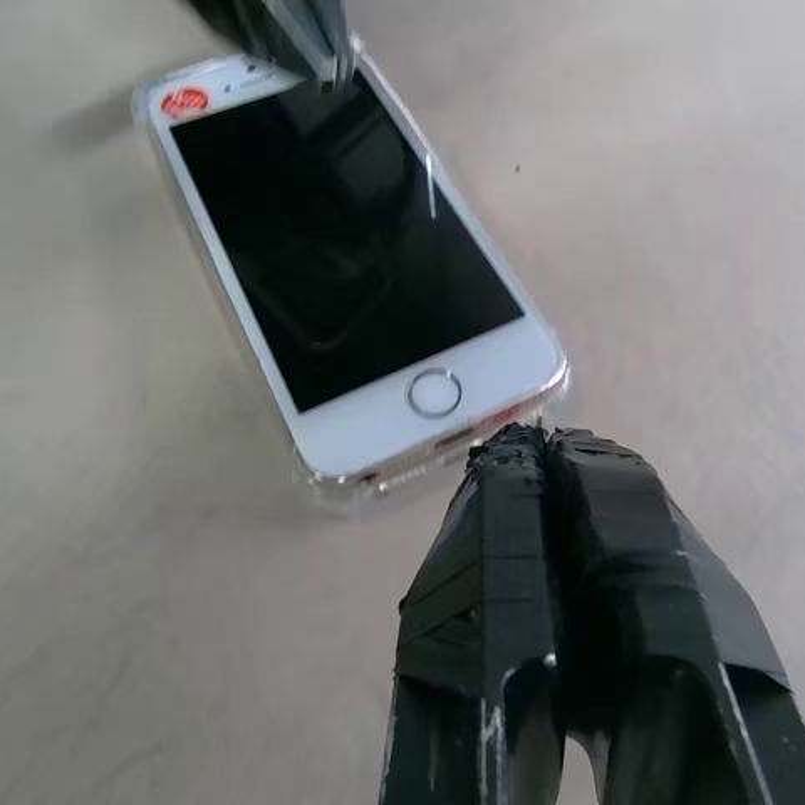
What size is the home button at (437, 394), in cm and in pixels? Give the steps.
Real size ≈ 1.1 cm
Edge pixels: (408, 394), (462, 394)
Size in the image = 462 - 408 = 54 px
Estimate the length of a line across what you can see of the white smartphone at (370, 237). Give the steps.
Real size ≈ 6.0 cm
Edge pixels: (231, 306), (458, 195)
Size in the image = √((458 - 231)² + (306 - 195)²) = 253 px
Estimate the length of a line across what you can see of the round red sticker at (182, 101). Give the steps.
Real size ≈ 1.2 cm
Edge pixels: (163, 101), (208, 101)
Size in the image = 208 - 163 = 45 px
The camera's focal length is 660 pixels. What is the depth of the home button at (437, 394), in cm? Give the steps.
Depth = focal length · real size / size in the image = 660 · 1.1 / 54 = 13.4 cm
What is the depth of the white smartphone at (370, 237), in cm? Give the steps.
Depth = focal length · real size / size in the image = 660 · 6.0 / 253 = 15.7 cm
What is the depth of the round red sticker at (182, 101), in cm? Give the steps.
Depth = focal length · real size / size in the image = 660 · 1.2 / 45 = 17.6 cm
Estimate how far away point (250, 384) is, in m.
0.14
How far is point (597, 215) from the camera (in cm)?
16.3
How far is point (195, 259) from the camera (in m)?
0.15
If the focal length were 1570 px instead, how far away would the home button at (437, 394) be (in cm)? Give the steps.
Depth = focal length · real size / size in the image = 1570 · 1.1 / 54 = 32.0 cm
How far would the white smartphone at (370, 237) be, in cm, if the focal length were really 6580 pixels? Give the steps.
Depth = focal length · real size / size in the image = 6580 · 6.0 / 253 = 156.0 cm
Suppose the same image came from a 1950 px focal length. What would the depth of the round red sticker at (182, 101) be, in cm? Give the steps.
Depth = focal length · real size / size in the image = 1950 · 1.2 / 45 = 52.0 cm
